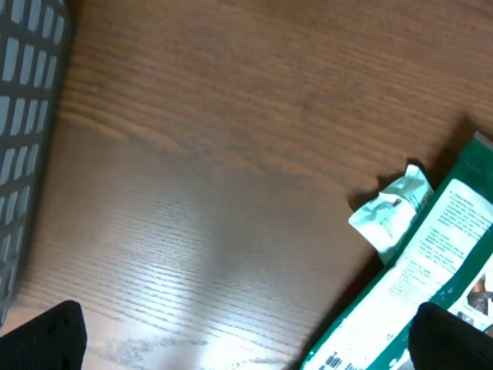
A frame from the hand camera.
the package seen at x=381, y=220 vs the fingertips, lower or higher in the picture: higher
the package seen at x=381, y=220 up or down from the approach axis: down
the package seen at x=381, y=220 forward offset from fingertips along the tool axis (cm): 23.5
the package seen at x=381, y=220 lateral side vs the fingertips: right
